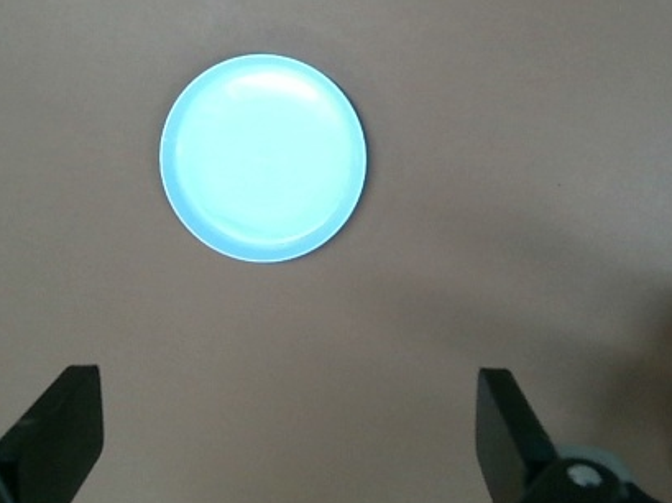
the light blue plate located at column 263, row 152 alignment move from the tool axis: Left by 1.9 in; up by 1.4 in
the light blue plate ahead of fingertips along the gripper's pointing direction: 16.4 in
